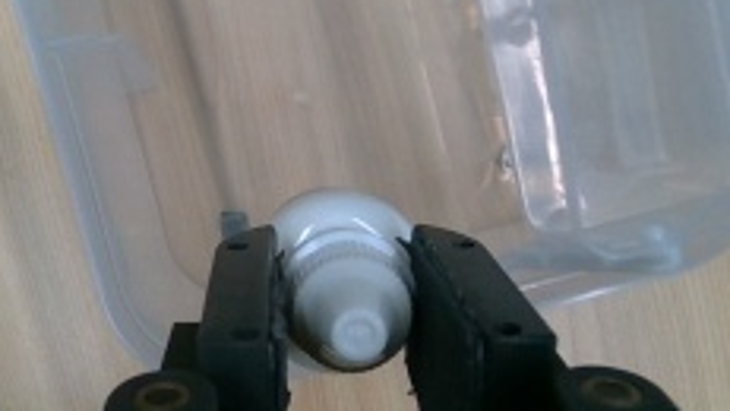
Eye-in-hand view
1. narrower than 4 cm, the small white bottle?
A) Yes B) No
A) Yes
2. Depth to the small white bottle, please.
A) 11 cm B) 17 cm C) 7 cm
A) 11 cm
